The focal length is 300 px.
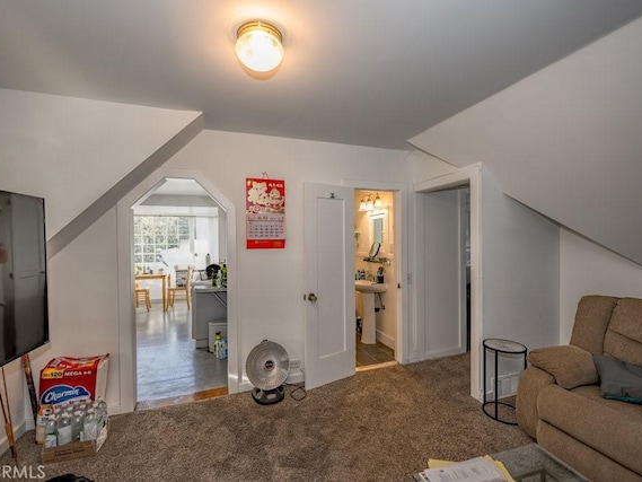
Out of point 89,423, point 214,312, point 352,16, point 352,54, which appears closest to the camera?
point 352,16

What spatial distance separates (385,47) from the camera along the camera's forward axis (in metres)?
1.57

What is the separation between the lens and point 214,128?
269cm

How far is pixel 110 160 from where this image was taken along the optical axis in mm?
2074

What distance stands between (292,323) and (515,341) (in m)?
2.11

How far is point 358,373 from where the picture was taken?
3.21 meters

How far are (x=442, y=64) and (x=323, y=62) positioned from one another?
69 cm

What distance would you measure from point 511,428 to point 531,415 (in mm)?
268

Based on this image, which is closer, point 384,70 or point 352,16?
point 352,16

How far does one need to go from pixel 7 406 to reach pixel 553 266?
15.2 feet

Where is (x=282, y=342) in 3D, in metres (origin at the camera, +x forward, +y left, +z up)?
(2.97, 0.39, -1.02)

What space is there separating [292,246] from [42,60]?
7.09ft

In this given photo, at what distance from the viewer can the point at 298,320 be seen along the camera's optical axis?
9.93 ft

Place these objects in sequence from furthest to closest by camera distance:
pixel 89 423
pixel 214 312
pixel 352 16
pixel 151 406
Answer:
1. pixel 214 312
2. pixel 151 406
3. pixel 89 423
4. pixel 352 16

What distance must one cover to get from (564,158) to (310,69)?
1801 mm

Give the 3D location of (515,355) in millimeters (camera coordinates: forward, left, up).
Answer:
(2642, -1684, -993)

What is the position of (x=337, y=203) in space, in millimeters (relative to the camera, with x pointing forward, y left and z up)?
(3094, -169, 386)

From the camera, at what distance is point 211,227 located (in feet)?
25.7

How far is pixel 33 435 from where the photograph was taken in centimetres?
215

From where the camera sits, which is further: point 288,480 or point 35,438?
point 35,438

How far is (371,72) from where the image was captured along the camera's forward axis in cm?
181

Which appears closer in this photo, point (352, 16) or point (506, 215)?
point (352, 16)

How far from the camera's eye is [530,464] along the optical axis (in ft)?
4.83
